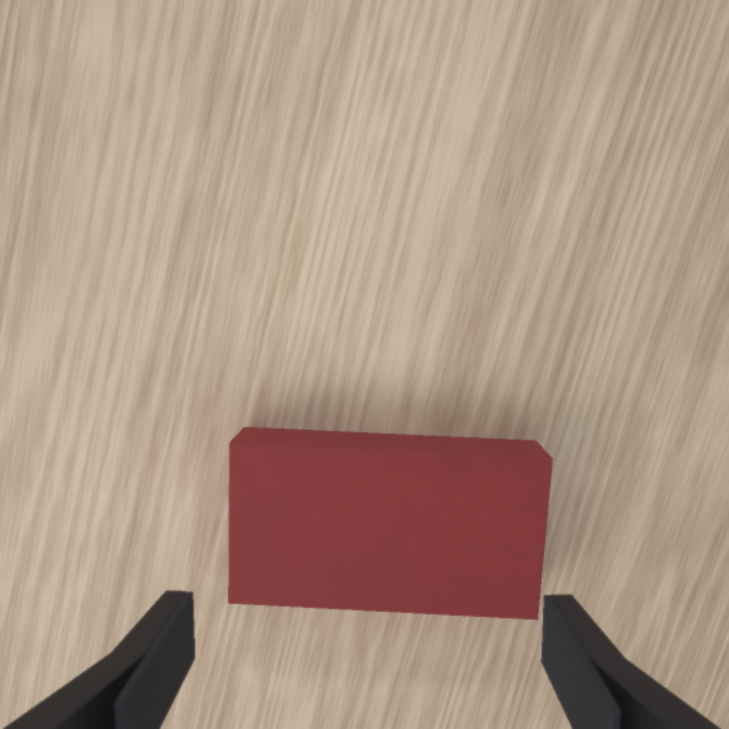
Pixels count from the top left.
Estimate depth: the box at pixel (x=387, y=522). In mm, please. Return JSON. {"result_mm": 180}
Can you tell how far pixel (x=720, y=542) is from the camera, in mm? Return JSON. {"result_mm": 201}
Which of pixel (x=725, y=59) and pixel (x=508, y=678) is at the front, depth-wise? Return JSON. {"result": "pixel (x=725, y=59)"}
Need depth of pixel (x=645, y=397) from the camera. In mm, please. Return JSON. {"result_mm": 194}
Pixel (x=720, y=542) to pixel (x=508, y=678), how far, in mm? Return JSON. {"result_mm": 92}
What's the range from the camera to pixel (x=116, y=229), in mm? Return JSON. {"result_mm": 191}
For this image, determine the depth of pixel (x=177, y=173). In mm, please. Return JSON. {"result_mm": 188}
